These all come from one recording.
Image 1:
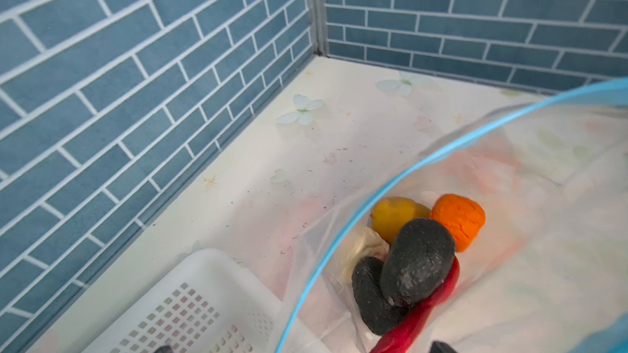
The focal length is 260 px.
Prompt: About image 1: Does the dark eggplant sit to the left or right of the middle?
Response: Right.

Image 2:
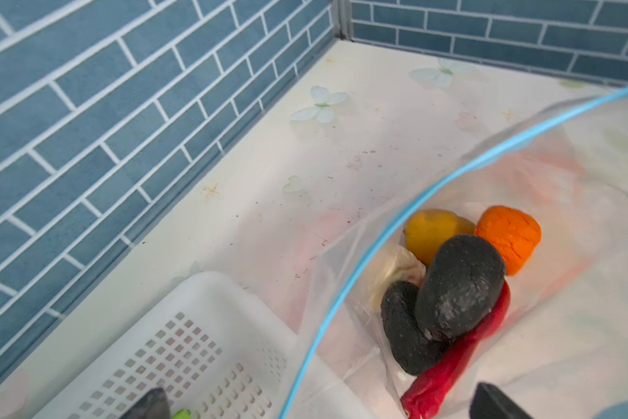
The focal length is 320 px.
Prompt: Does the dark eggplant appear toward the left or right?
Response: Right.

